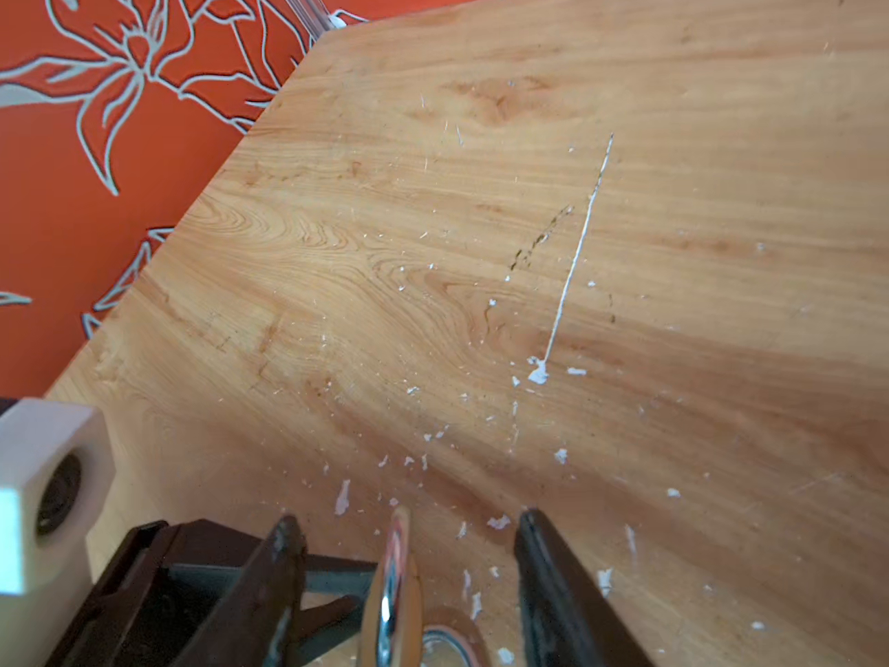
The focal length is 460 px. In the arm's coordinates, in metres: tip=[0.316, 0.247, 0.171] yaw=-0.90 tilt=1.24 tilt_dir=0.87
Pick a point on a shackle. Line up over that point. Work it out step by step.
Shackle: at (393, 588)
Where the gripper would land: (591, 618)
Gap right in the image ≈ -0.012 m
Gap up in the image ≈ -0.006 m, after correcting for the viewing angle (in raw pixels, the point is above the landing spot)
Image right, in the arm's axes = (cos(yaw), sin(yaw)) = (cos(-0.90), sin(-0.90)) = (0.622, -0.783)
Image up, in the arm's axes = (-sin(yaw), cos(yaw)) = (0.783, 0.622)
Move = gap right × image right + gap up × image up = -0.012 × (0.622, -0.783) + (-0.006) × (0.783, 0.622) = (-0.012, 0.006) m
Target = tip + move = (0.316, 0.247) + (-0.012, 0.006) = (0.304, 0.253) m
Distance to move = √((-0.012)² + 0.006²) = 0.013 m
Lined up before the move (within 0.02 m)? 0.013 < 0.02, so yes
